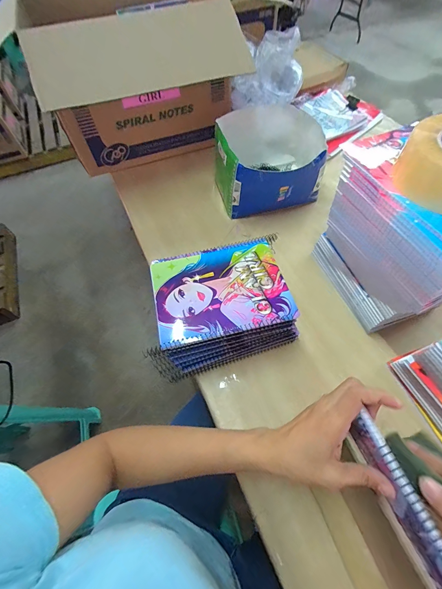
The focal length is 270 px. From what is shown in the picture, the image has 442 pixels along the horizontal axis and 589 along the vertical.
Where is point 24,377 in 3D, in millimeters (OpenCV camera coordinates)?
(-1096, 462, 1505)

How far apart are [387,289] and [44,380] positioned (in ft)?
5.606

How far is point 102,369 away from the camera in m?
1.493

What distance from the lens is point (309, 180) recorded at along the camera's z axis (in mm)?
573

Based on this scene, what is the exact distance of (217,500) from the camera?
561 mm

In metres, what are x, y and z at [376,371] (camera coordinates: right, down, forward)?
(0.257, 0.127, 0.447)

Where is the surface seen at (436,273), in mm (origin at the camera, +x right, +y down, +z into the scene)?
(241, -24, 303)

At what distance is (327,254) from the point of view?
21.02 inches

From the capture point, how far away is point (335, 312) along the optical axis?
513mm

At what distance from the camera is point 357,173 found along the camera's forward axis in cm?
36.4

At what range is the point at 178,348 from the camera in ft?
1.264

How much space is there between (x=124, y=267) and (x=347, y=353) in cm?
165.2

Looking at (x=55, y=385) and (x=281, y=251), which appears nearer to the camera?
(x=281, y=251)

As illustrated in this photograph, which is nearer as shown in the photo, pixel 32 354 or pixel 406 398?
pixel 406 398

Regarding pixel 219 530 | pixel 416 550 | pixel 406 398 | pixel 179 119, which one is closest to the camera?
pixel 416 550

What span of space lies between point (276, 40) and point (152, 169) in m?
0.466

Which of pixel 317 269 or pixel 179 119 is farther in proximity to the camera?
pixel 179 119

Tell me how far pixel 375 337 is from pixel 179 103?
27.95 inches

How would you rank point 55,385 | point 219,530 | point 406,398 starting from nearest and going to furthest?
point 406,398, point 219,530, point 55,385

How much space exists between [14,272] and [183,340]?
1855 mm

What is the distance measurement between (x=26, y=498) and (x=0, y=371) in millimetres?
1742

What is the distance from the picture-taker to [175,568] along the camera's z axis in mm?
210

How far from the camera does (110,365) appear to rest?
4.904 ft
